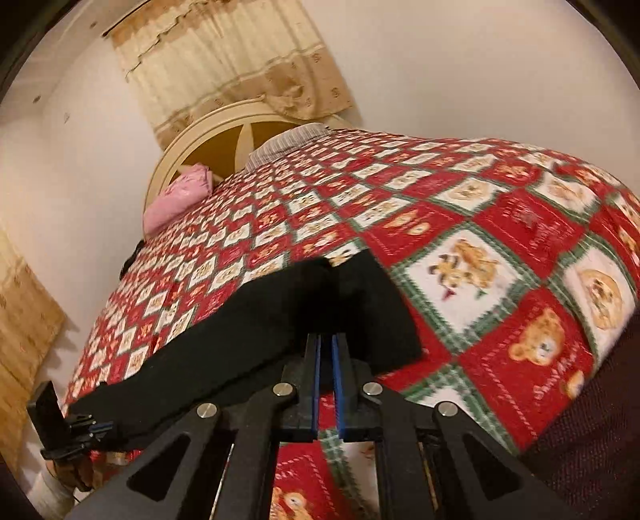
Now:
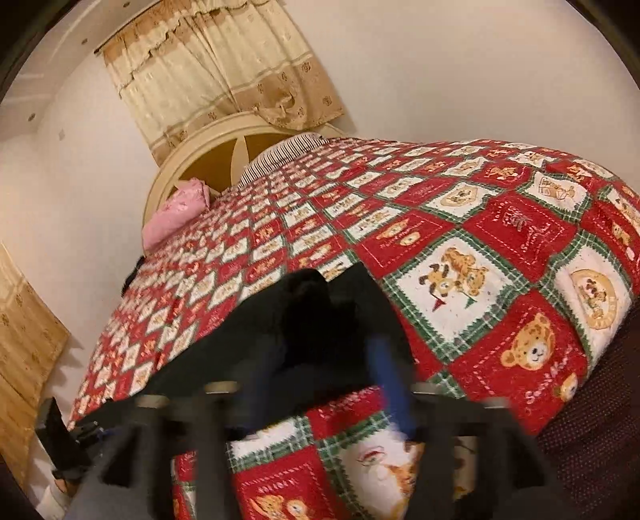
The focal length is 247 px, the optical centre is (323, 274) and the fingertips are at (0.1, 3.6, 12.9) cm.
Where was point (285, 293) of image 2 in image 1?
[293, 279]
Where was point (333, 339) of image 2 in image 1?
[341, 325]
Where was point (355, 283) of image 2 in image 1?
[363, 270]
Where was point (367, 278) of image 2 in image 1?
[374, 265]
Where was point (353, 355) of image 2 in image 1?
[361, 342]
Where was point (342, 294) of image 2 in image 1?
[349, 280]
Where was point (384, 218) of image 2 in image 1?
[392, 208]
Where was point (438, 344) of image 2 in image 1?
[448, 334]
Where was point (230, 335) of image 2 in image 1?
[230, 319]
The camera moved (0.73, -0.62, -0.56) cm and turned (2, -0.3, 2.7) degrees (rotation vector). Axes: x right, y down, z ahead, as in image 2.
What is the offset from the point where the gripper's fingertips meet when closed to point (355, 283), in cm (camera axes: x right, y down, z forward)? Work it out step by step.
Same point in image 1: (363, 270)
Lens distortion: small
Corrected for the turn = (363, 270) rotated by (-2, 0.3, -2.7) degrees = (364, 277)
Shift in x = 364 - 355 = 9 px, too small to triangulate
Depth by eye ~ 22.2 cm
Right of the camera = (x - centre x) * depth / focal length = (355 - 323) * 22.2 / 247 = 2.9 cm
Down from the camera = (y - centre y) * depth / focal length = (283 - 274) * 22.2 / 247 = 0.8 cm
Offset = (right, down, depth) - fingertips = (2.9, 0.8, 22.2) - (0.1, 3.6, 12.9) = (2.8, -2.8, 9.3) cm
Between the fingers? no
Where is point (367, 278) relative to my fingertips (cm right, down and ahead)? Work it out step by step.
Same point in image 1: (374, 265)
Lens distortion: small
Corrected for the turn = (374, 265) rotated by (-2, 0.3, -2.7) degrees = (375, 271)
Shift in x = 375 - 367 = 8 px, too small to triangulate
Depth by eye ~ 22.3 cm
Right of the camera = (x - centre x) * depth / focal length = (367 - 323) * 22.3 / 247 = 4.0 cm
Down from the camera = (y - centre y) * depth / focal length = (278 - 274) * 22.3 / 247 = 0.4 cm
Offset = (right, down, depth) - fingertips = (4.0, 0.4, 22.3) - (0.1, 3.6, 12.9) = (3.9, -3.2, 9.4) cm
Between the fingers? no
